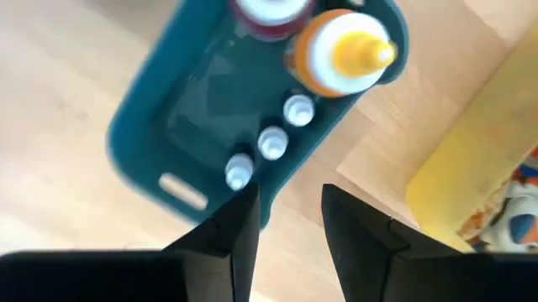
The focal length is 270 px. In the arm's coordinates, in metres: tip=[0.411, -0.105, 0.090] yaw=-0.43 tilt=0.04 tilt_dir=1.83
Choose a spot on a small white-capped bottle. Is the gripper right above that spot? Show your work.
Small white-capped bottle: at (299, 110)
Where the gripper would land: (288, 147)
Error right in the image ≈ 0.006 m
Error up in the image ≈ 0.024 m
Image right, in the arm's axes = (cos(yaw), sin(yaw)) = (cos(-0.43), sin(-0.43)) = (0.909, -0.417)
Image up, in the arm's axes = (-sin(yaw), cos(yaw)) = (0.417, 0.909)
Move = error right × image right + error up × image up = 0.006 × (0.909, -0.417) + 0.024 × (0.417, 0.909) = (0.015, 0.019) m
New position = tip + move = (0.411, -0.105) + (0.015, 0.019) = (0.426, -0.086) m
Distance to move = √(0.015² + 0.019²) = 0.024 m
Lined up (within 0.02 m)? 0.024 ≥ 0.02, so no
